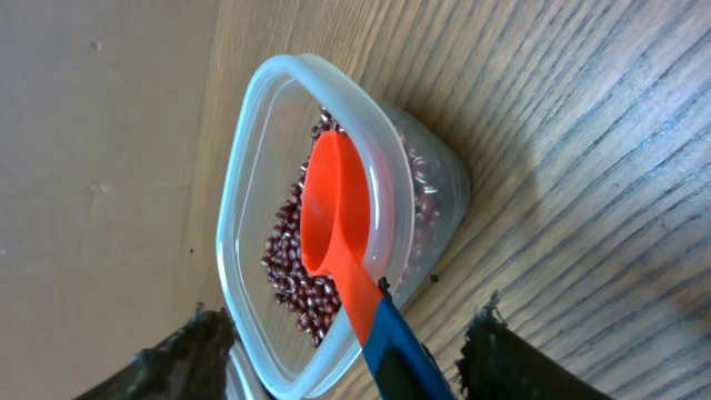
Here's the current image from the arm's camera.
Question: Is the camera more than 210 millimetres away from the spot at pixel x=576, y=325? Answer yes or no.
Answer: No.

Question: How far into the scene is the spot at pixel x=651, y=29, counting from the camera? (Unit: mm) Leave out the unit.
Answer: 114

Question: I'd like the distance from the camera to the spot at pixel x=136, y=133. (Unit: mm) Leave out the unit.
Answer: 444

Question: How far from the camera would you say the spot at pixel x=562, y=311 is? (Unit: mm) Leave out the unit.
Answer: 142

